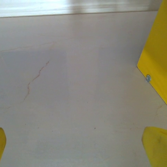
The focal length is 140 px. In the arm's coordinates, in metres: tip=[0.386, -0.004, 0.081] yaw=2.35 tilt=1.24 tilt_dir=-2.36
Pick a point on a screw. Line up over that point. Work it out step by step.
Screw: pixel (147, 78)
Going straight down, the gripper lands at: (75, 163)
Gap right in the picture ~ 0.115 m
Gap up in the picture ~ 0.112 m
Picture right, in the arm's axes = (cos(yaw), sin(yaw)) = (cos(2.35), sin(2.35)) = (-0.703, 0.711)
Picture up, in the arm's axes = (-sin(yaw), cos(yaw)) = (-0.711, -0.703)
Move = gap right * picture right + gap up * picture up = 0.115 * (-0.703, 0.711) + 0.112 * (-0.711, -0.703) = (-0.160, 0.003) m
New position = tip + move = (0.386, -0.004) + (-0.160, 0.003) = (0.226, -0.001) m
Length of the move = sqrt((-0.160)**2 + 0.003**2) = 0.160 m
Lined up before the move (within 0.02 m)? 0.160 >= 0.02, so no
